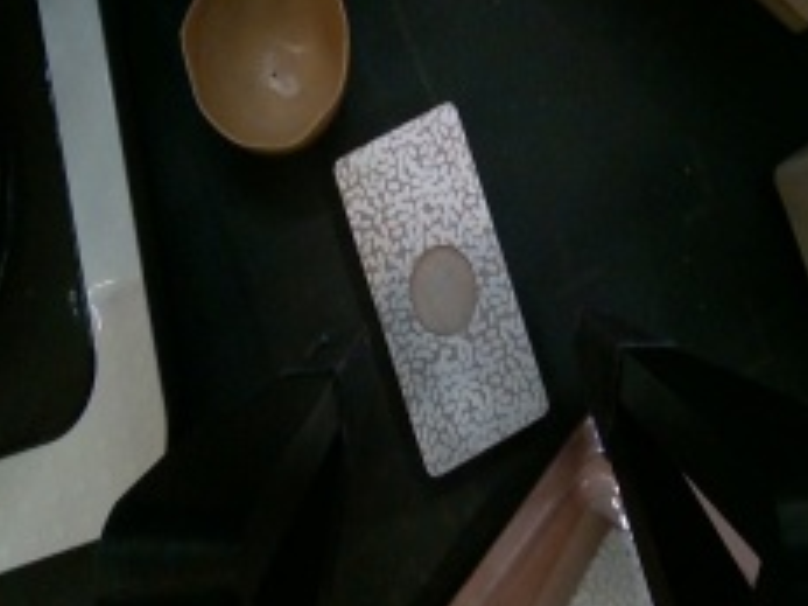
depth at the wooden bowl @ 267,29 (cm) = 15.7
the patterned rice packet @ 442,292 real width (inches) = 1.4
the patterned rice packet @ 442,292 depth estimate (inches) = 5.8
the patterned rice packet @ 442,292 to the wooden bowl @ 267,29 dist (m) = 0.076
